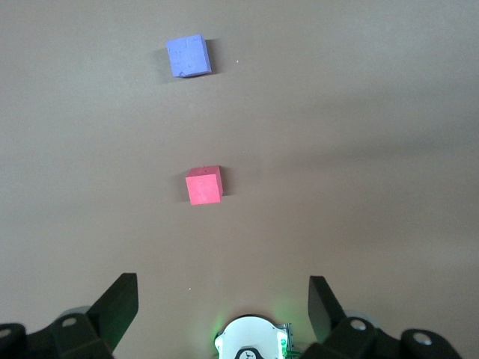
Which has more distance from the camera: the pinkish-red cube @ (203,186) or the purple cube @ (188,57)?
The pinkish-red cube.
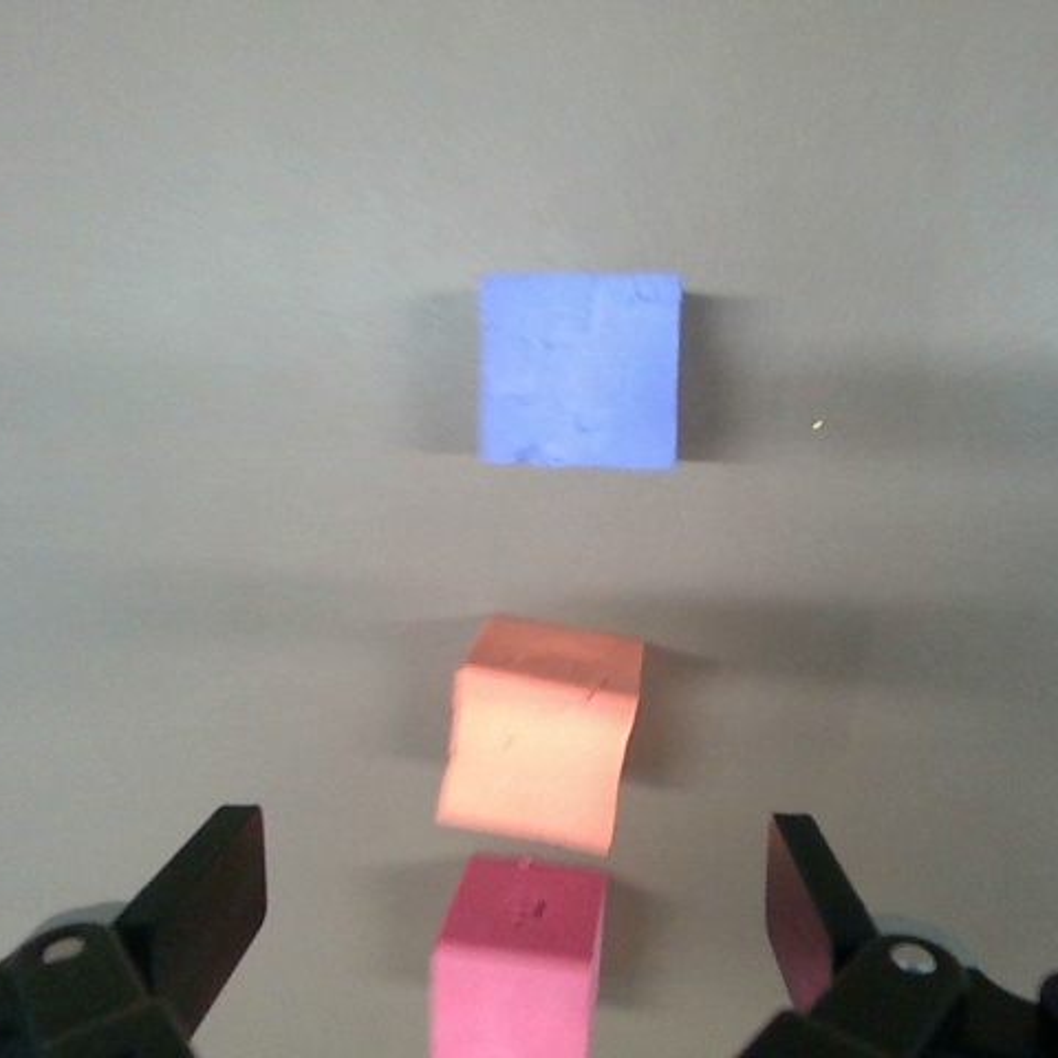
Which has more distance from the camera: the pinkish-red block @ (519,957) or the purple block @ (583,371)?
The pinkish-red block.
